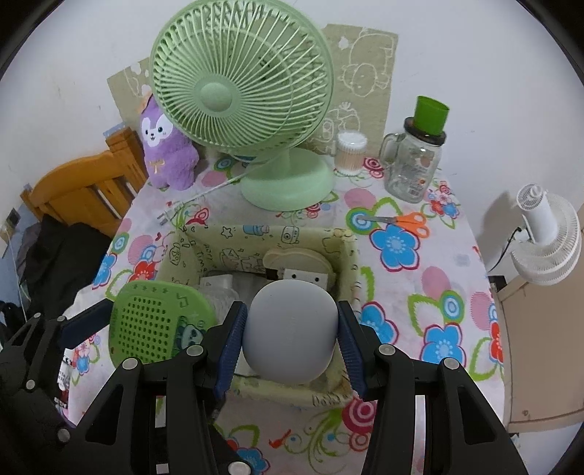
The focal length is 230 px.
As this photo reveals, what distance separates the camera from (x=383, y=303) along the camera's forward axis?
268 millimetres

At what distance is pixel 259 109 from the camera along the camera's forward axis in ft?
0.611

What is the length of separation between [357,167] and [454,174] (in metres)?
0.302

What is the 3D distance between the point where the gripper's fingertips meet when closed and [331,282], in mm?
117

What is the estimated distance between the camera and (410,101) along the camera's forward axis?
1.061ft

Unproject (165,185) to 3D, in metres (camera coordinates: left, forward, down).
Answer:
(0.272, 0.422, -0.142)

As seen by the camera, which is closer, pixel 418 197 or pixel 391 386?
pixel 391 386

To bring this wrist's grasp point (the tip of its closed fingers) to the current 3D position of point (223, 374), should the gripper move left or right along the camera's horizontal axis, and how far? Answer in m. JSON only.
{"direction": "left", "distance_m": 0.026}

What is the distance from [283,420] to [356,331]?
0.194m

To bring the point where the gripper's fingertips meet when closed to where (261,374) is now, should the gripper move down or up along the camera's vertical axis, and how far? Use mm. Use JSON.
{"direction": "down", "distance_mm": 25}

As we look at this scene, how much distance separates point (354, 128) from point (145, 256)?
0.470m

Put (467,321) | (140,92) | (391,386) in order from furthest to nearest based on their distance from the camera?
(140,92)
(467,321)
(391,386)

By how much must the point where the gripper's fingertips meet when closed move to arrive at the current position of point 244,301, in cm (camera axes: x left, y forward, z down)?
(5.9, 14.5, 2.8)

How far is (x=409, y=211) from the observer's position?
35.2 cm

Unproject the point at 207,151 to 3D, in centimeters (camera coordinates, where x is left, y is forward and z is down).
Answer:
(19.4, 46.1, -23.0)

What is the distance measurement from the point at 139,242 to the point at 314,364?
0.395 m

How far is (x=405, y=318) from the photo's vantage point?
25.3cm

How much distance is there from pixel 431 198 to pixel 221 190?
0.410m

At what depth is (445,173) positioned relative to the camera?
1.465 feet

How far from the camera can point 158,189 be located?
43.3cm

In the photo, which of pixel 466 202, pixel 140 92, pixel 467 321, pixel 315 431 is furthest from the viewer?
pixel 466 202

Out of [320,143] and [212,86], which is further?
[320,143]

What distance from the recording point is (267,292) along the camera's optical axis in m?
0.114

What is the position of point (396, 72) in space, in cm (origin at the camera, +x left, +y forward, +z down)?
(-19.4, 28.0, -32.4)

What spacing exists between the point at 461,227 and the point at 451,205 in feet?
0.174

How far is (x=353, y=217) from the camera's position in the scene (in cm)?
34.9

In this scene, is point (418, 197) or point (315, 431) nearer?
point (315, 431)
